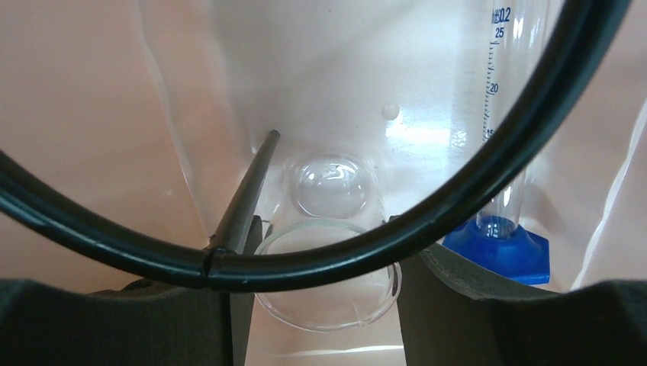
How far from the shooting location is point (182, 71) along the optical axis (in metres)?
0.155

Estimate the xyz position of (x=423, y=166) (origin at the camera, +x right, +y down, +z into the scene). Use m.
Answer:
(0.052, -0.012, 0.182)

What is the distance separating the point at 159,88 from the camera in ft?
0.521

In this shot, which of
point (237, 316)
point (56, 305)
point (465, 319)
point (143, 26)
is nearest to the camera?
point (56, 305)

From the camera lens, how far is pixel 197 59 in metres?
0.153

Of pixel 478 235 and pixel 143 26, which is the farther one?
pixel 478 235

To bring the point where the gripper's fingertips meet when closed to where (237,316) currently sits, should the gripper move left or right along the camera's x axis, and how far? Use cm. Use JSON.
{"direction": "left", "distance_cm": 2.7}

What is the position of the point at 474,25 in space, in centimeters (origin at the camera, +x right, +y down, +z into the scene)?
(6.5, -7.3, 14.7)

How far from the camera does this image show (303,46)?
0.151 meters

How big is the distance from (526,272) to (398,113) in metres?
0.097

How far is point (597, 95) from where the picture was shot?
0.160 meters

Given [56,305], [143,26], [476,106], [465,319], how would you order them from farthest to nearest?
[476,106], [143,26], [465,319], [56,305]

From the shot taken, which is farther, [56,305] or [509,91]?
[509,91]

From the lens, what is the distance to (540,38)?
151 mm

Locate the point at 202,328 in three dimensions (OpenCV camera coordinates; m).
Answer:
(-0.029, 0.032, 0.075)

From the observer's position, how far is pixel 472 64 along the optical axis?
6.13 inches

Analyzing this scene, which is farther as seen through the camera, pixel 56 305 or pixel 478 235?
pixel 478 235

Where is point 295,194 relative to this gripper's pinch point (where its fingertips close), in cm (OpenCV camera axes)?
(-1.7, -1.2, 3.6)

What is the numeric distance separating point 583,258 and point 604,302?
182mm

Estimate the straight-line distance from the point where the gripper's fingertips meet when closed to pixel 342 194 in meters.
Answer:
0.037

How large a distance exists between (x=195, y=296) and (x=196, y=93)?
12.0 cm

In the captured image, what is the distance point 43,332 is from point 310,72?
0.461 feet

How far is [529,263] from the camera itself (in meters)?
0.155

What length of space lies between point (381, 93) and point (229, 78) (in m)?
0.073

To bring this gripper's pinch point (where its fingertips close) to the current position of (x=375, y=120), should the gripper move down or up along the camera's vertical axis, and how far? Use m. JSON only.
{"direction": "up", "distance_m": 0.050}

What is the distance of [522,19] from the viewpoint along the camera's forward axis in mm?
146

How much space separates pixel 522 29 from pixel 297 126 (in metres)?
0.113
